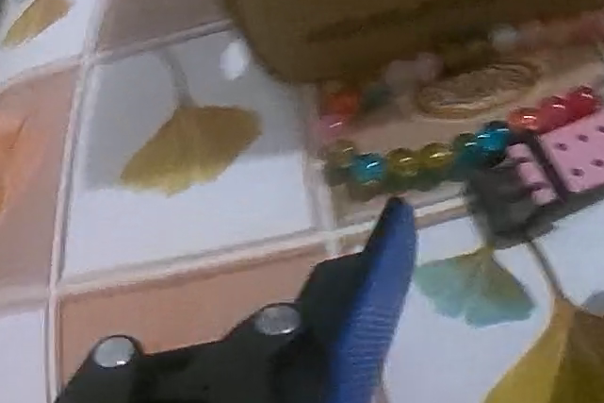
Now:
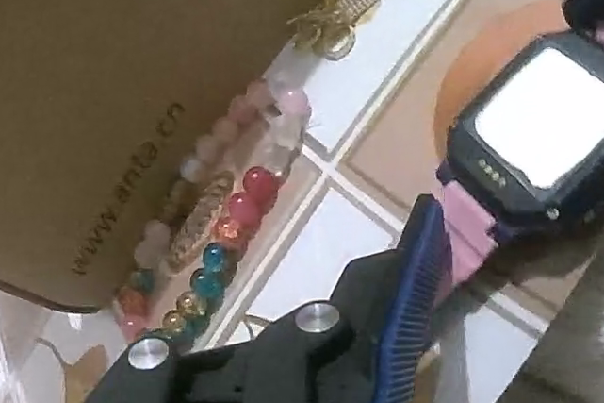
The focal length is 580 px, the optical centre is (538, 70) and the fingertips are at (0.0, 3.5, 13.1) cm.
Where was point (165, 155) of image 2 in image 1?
[490, 9]
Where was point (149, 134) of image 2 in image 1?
out of view
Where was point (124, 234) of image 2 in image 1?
[386, 41]
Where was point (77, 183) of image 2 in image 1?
out of view
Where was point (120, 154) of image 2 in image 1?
out of view
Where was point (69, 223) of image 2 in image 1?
out of view
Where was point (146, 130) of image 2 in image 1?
out of view
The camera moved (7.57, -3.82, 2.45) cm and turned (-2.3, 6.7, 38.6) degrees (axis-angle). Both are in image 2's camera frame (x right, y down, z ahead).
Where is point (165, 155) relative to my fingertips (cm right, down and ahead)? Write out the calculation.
Same point in image 1: (490, 9)
Lens distortion: too large to triangulate
Depth by eye ≈ 16.3 cm
Right of the camera ≈ -12.5 cm
Down from the camera ≈ 2.8 cm
From the fingertips = (right, down, depth) − fingertips = (-12.5, 2.8, 16.3) − (0.0, 3.5, 13.1) = (-12.5, -0.7, 3.2) cm
Between the fingers? no
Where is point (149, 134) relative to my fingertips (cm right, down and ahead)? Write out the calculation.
Same point in image 1: out of view, so can't triangulate
Depth by eye ≈ 15.6 cm
Right of the camera ≈ -12.6 cm
Down from the camera ≈ 2.1 cm
From the fingertips = (right, down, depth) − fingertips = (-12.6, 2.1, 15.6) − (0.0, 3.5, 13.1) = (-12.6, -1.4, 2.5) cm
Between the fingers? no
